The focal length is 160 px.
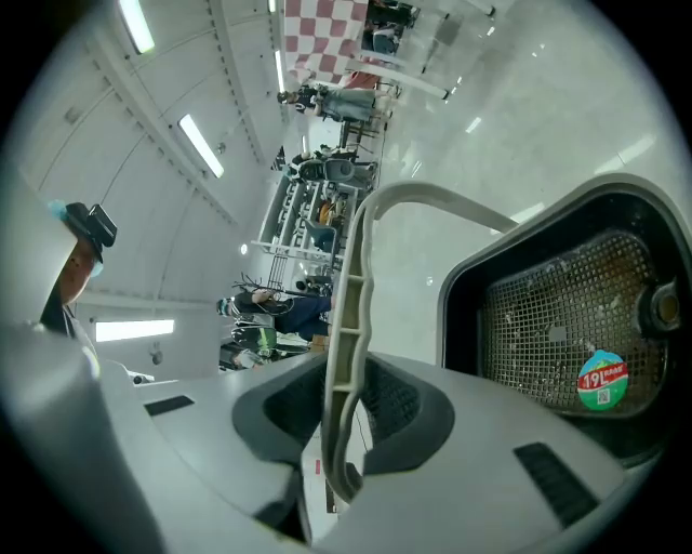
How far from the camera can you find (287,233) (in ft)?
9.594

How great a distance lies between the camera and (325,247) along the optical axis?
189.5cm

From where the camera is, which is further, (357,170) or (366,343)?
(357,170)

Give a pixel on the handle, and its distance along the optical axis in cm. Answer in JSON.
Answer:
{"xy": [351, 272], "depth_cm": 9.9}

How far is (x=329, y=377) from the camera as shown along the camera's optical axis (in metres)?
0.080

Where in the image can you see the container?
(562,315)

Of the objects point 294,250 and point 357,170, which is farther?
point 294,250

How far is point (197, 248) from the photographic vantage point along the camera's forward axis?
7.314 ft

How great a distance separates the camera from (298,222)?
310.8 cm

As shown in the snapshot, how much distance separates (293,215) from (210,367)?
143.05 inches

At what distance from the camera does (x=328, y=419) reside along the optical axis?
7.6cm

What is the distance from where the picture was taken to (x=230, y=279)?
3329mm

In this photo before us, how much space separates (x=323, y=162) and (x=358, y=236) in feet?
8.199

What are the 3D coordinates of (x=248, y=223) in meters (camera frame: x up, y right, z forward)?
(1.256, -2.459, 3.621)

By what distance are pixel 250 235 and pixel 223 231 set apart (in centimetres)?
94.1

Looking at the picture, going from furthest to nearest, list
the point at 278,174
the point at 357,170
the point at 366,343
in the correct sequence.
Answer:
the point at 278,174, the point at 357,170, the point at 366,343

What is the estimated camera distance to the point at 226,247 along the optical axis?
304.0cm

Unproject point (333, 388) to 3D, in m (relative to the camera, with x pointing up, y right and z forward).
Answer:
(-0.063, -0.007, 0.078)
